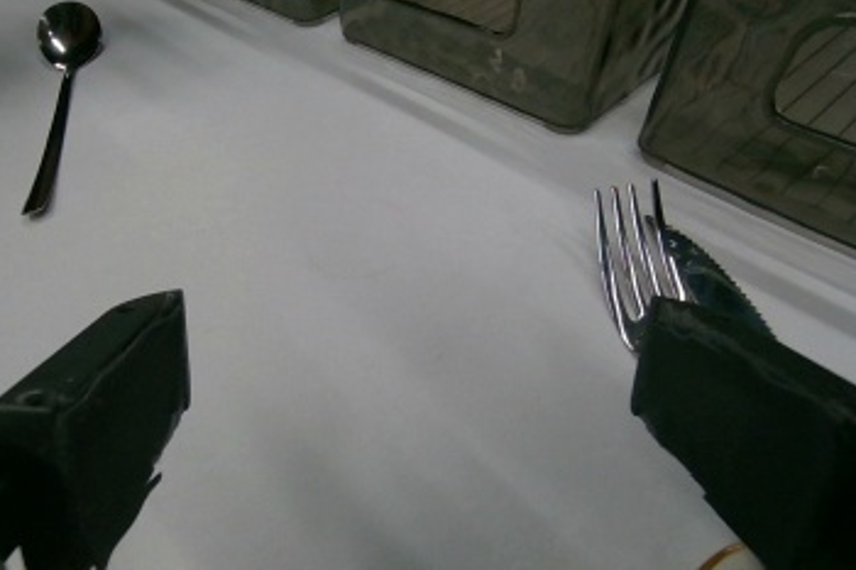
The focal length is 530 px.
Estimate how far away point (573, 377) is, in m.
0.146
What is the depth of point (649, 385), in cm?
8.8
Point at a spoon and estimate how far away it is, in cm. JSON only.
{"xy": [67, 25], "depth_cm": 30.8}
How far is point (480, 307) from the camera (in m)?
0.165
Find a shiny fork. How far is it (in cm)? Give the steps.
Location: (639, 272)
Endpoints: (602, 275), (670, 255)
Size in pixels = √((670 − 602)² + (275 − 255)²) = 71 px
Physical size ≈ 2.3 cm
Distance from the camera = focal length × physical size / size in pixels = 530 × 2.3 / 71 = 17.2 cm
